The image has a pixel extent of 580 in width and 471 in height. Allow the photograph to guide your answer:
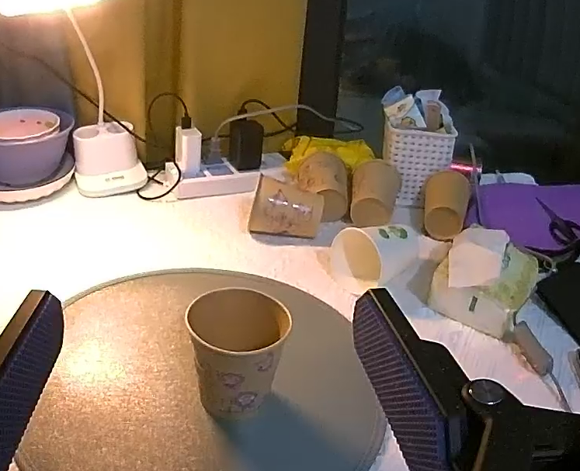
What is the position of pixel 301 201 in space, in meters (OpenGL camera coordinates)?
(0.014, 0.040, -0.566)

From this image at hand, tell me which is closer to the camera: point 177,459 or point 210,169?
point 177,459

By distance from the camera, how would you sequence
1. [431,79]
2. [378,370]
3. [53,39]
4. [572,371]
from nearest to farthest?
[378,370] < [572,371] < [53,39] < [431,79]

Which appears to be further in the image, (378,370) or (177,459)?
(177,459)

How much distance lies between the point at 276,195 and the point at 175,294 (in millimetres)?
171

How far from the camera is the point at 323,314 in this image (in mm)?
471

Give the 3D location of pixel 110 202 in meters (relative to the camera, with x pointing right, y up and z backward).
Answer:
(-0.241, 0.041, -0.613)

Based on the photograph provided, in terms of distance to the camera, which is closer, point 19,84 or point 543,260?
point 543,260

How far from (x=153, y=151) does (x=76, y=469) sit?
20.23 inches

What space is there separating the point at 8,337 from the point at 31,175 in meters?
0.58

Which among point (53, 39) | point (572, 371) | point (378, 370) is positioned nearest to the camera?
point (378, 370)

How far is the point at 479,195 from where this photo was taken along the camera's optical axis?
0.64 m

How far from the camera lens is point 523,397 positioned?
0.38 m

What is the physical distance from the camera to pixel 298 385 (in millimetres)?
387

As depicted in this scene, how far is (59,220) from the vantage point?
55.6 centimetres

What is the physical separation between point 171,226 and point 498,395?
0.54 meters

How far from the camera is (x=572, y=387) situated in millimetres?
383

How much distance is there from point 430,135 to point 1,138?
0.58 metres

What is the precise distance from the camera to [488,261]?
452 mm

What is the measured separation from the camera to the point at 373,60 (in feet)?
2.50

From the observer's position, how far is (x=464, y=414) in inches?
3.12

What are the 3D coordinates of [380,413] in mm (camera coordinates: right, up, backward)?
(77, -145, -366)

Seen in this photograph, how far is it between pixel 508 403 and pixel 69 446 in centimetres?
31.8
